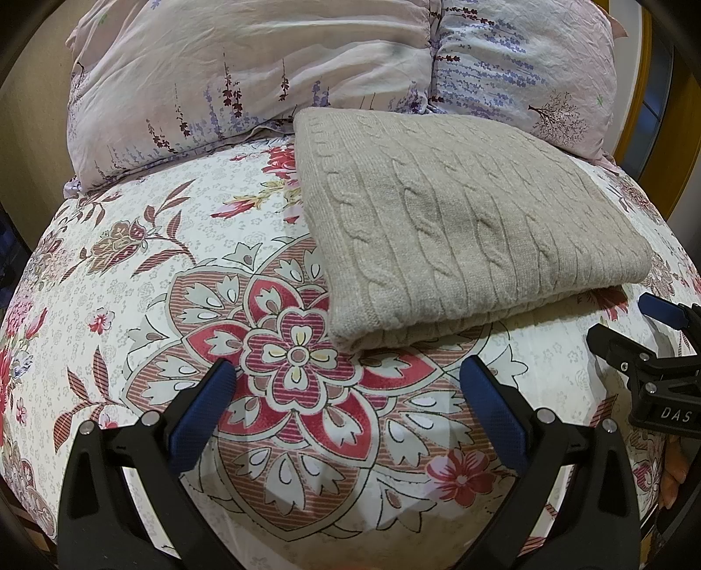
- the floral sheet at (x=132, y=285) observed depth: 14 cm
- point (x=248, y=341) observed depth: 12 cm
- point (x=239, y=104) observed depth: 22 cm
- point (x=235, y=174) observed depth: 22 cm
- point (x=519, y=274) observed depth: 10 cm
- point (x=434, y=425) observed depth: 9 cm
